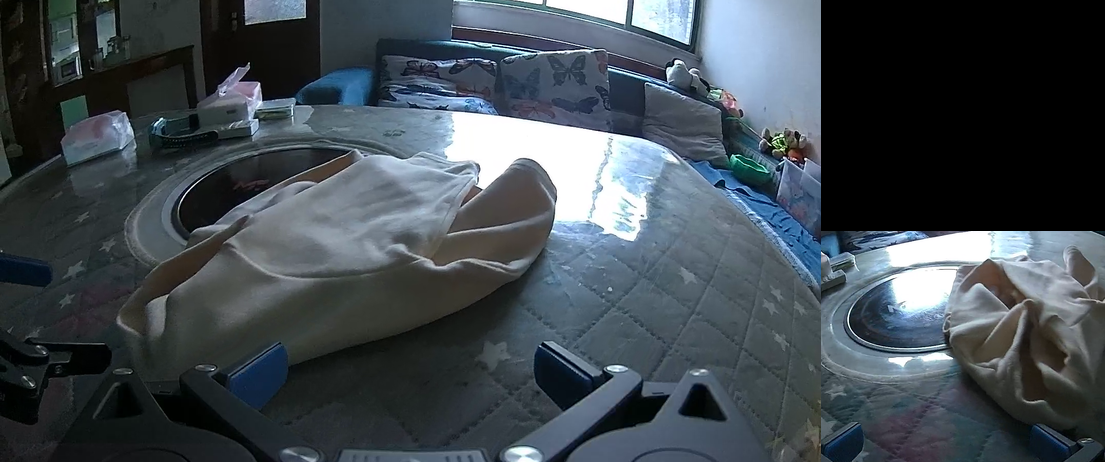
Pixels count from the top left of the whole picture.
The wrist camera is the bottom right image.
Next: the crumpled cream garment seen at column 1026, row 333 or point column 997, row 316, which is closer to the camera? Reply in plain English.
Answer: Between the crumpled cream garment seen at column 1026, row 333 and point column 997, row 316, the one more in the foreground is the crumpled cream garment seen at column 1026, row 333.
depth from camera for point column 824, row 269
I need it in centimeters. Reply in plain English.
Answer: In camera coordinates, point column 824, row 269 has a depth of 44.7 cm.
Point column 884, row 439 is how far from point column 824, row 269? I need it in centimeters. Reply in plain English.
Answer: The real-world distance between point column 824, row 269 and point column 884, row 439 is approximately 41.0 cm.
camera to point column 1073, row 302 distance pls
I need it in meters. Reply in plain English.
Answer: Looking through the camera, point column 1073, row 302 is about 0.273 m away.
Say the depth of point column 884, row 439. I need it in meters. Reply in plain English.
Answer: Point column 884, row 439 is at a depth of 0.181 m.
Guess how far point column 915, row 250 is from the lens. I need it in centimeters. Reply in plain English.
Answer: The depth of point column 915, row 250 is 56.6 cm.
